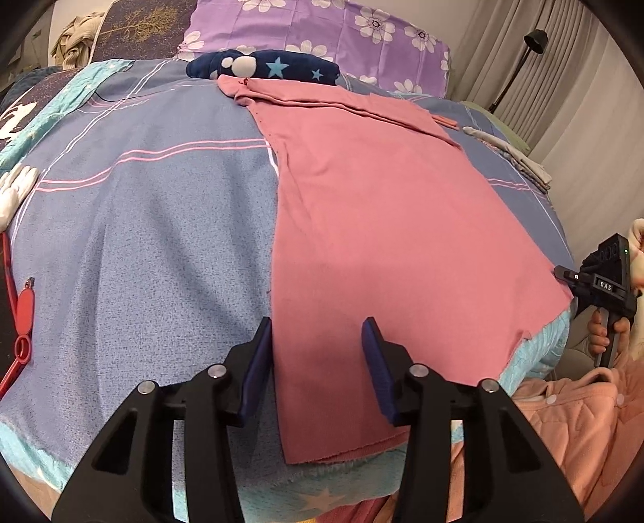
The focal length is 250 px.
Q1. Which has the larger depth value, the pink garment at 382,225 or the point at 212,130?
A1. Looks like the point at 212,130.

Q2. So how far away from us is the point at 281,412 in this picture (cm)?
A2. About 9.5 cm.

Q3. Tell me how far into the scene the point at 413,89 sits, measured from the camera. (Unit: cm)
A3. 108.4 cm, roughly.

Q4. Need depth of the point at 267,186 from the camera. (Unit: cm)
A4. Around 18.7 cm.

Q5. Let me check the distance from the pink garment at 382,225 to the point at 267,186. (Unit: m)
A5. It's about 0.095 m.

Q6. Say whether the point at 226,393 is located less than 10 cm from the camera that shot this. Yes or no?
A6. Yes.

